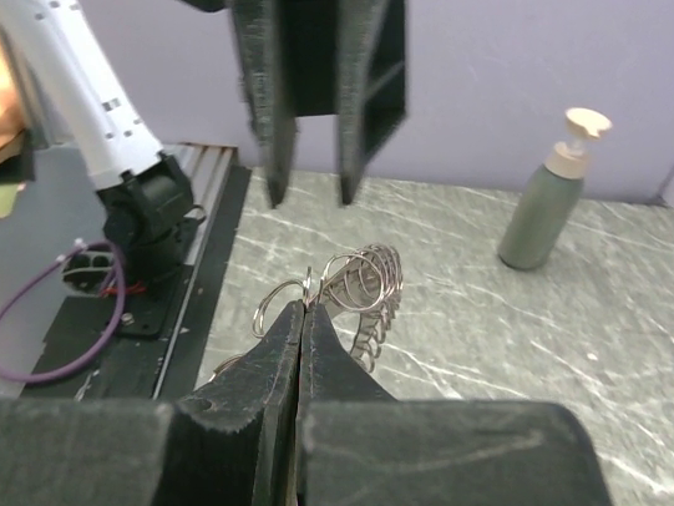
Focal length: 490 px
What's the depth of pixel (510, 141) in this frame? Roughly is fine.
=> About 79 cm.
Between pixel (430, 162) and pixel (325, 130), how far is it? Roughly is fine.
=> About 18 cm.
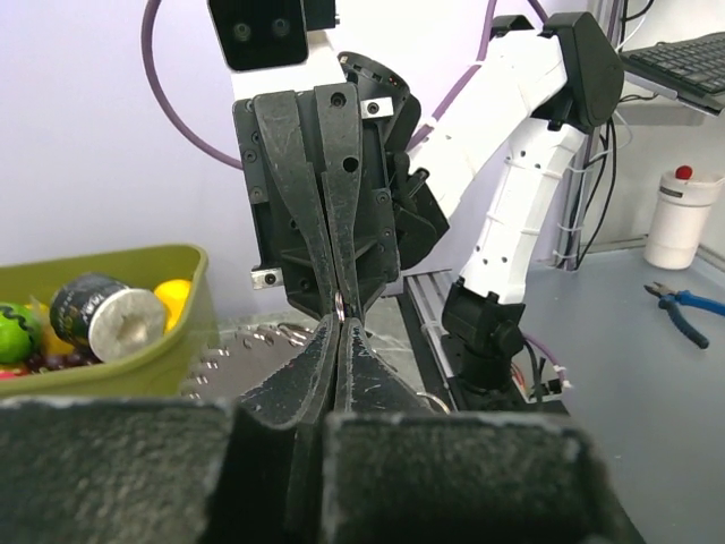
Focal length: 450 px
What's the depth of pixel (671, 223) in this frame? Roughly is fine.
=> About 75 cm.
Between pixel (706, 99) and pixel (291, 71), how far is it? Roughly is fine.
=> About 49 cm.
